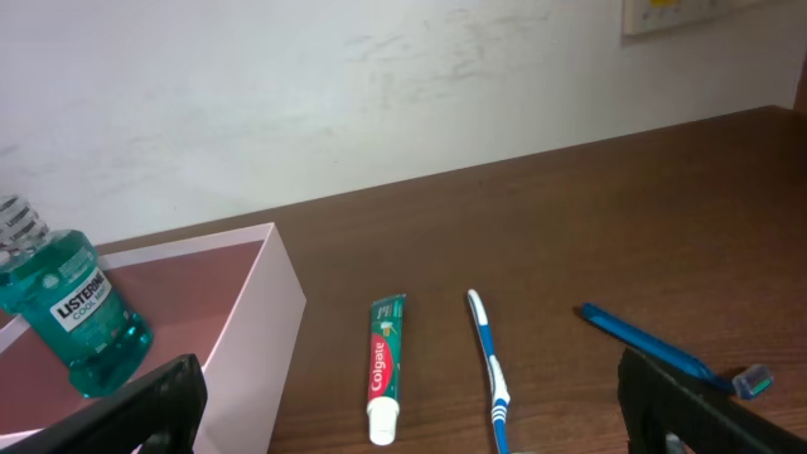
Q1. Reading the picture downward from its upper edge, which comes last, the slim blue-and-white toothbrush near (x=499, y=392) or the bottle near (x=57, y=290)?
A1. the slim blue-and-white toothbrush

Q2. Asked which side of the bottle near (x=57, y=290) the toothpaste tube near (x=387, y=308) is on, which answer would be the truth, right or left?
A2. right

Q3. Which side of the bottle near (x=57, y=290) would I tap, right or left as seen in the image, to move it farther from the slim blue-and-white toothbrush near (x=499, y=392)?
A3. right

